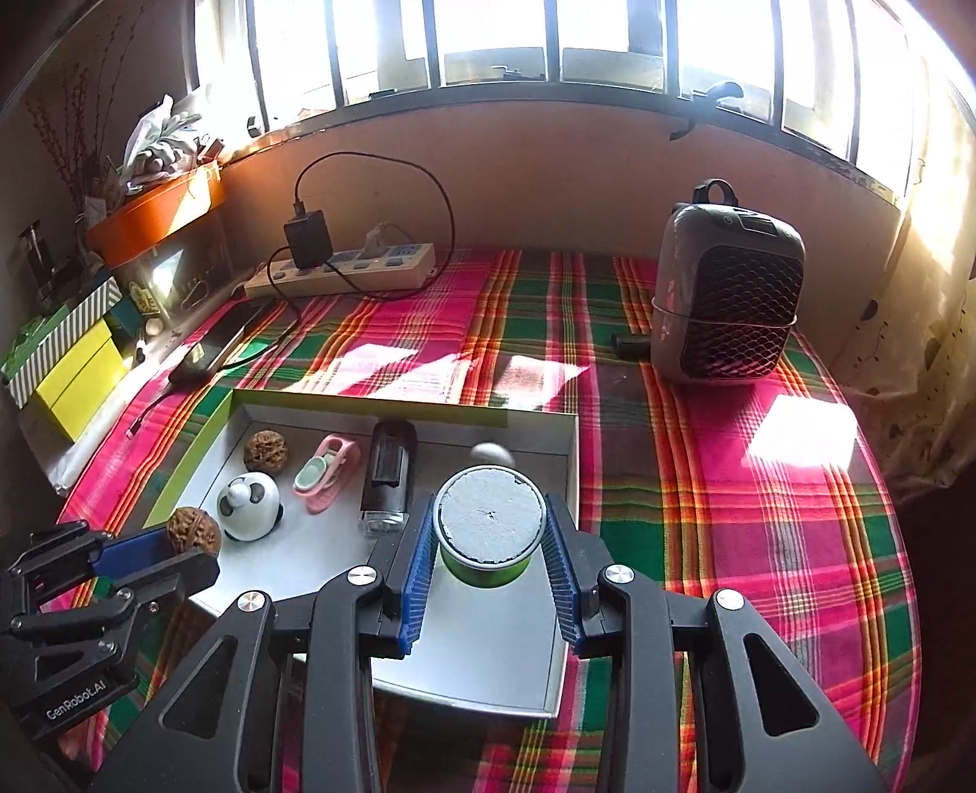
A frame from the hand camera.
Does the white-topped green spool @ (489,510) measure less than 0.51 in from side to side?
Nope
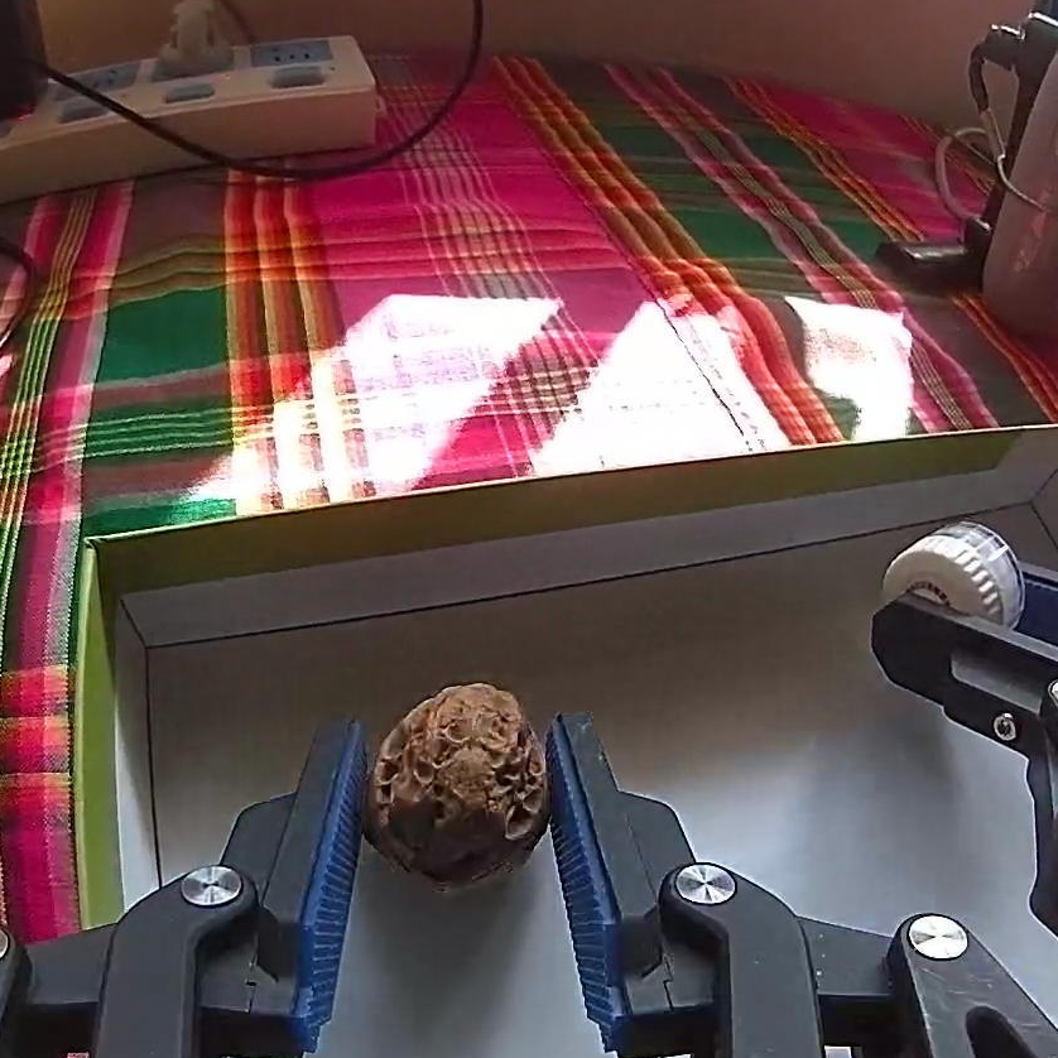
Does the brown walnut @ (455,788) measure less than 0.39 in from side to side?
Nope
